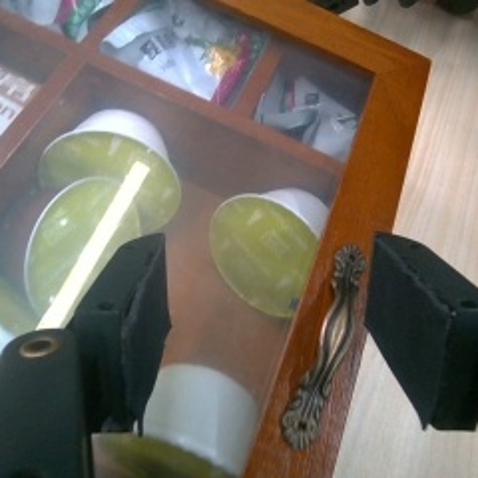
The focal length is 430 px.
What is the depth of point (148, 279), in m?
0.084
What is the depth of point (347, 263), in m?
0.128
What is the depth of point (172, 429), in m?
0.097
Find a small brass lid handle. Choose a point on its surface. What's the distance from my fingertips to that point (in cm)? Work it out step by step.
Where the fingertips would meet: pixel (266, 263), depth ≈ 11.2 cm
Small brass lid handle: pixel (323, 349), depth ≈ 12.0 cm
Ahead = object depth − fingertip depth = 12.0 − 11.2 = 0.8 cm
Right of the fingertips ≈ 1.7 cm
Down from the fingertips ≈ 2.4 cm
Total distance = √(ahead² + right² + down²) = √(0.8² + 1.7² + 2.4²) = 3.0 cm
